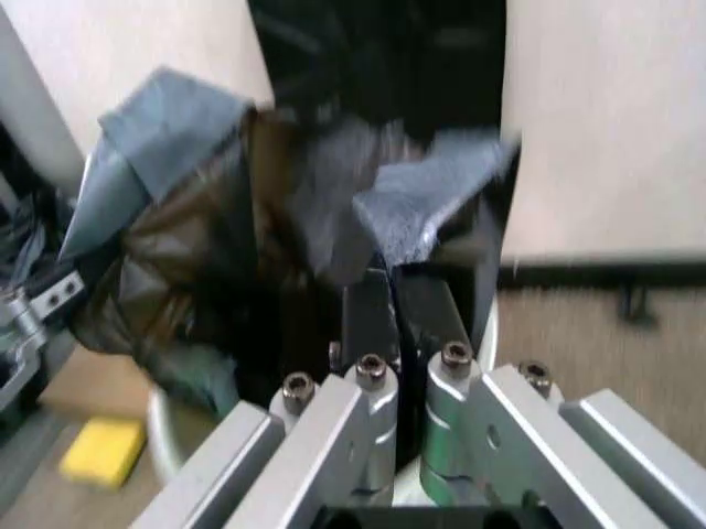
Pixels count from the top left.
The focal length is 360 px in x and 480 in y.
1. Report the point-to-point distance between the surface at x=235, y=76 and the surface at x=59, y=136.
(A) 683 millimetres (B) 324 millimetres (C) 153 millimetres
(A)
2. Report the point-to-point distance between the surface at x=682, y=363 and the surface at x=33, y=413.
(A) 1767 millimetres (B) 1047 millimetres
(B)
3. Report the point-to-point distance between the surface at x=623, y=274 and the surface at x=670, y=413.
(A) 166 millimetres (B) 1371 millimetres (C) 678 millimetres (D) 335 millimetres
(A)
